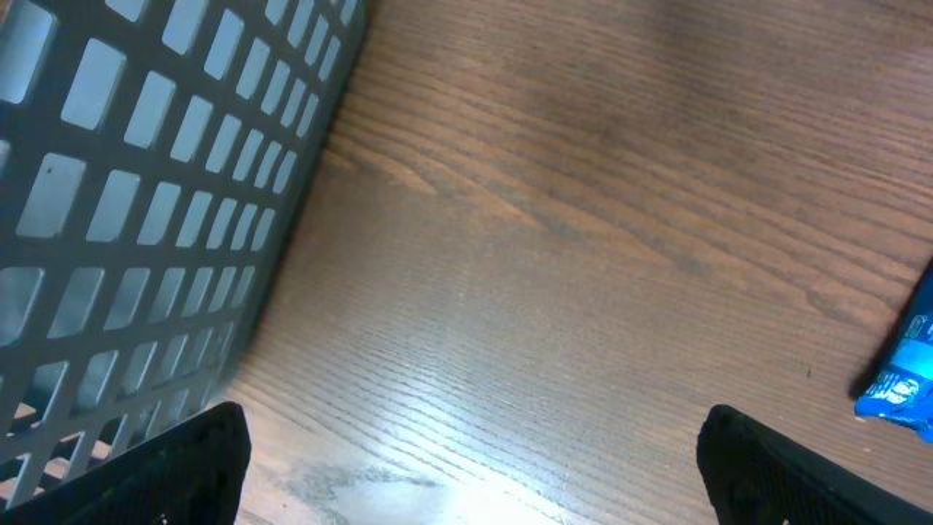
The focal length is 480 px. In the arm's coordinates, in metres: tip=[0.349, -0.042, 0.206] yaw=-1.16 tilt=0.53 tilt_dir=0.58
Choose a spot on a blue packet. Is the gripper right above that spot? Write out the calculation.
Blue packet: at (895, 400)
Spot straight below the gripper: (501, 336)
Error right in the picture ≈ 0.225 m
Error up in the picture ≈ -0.030 m
Picture right, in the arm's axes = (cos(yaw), sin(yaw)) = (cos(-1.16), sin(-1.16)) = (0.399, -0.917)
Picture up, in the arm's axes = (-sin(yaw), cos(yaw)) = (0.917, 0.399)
Move = error right × picture right + error up × picture up = 0.225 × (0.399, -0.917) + (-0.030) × (0.917, 0.399) = (0.062, -0.218) m
Target = tip + move = (0.349, -0.042) + (0.062, -0.218) = (0.411, -0.260) m
Length of the move = √(0.062² + (-0.218)²) = 0.227 m
Lined up (within 0.02 m)? 0.227 ≥ 0.02, so no
